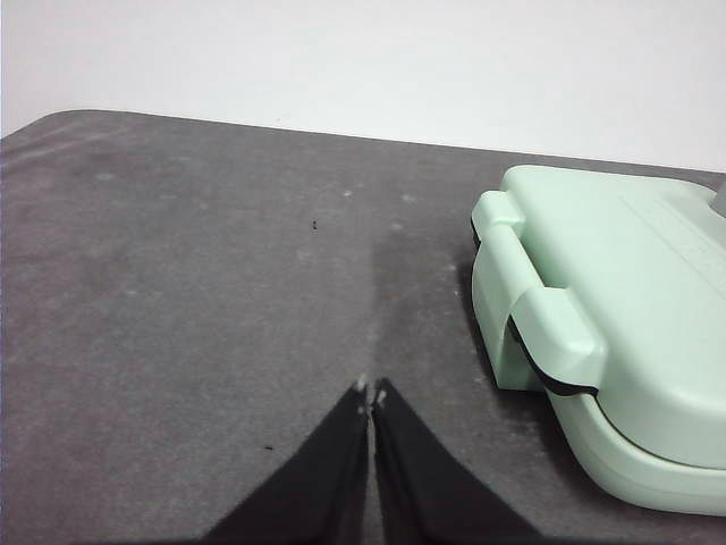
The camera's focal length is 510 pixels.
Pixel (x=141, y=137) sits 613 mm from the camera.
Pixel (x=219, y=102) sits 679 mm from the camera.
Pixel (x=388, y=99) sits 681 mm from the camera.
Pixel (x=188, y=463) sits 243 mm from the camera.
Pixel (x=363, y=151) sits 654 mm from the camera.
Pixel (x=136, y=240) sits 409 mm from the camera.
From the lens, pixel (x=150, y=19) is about 627 mm away.
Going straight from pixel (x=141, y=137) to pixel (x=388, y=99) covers 310 mm.
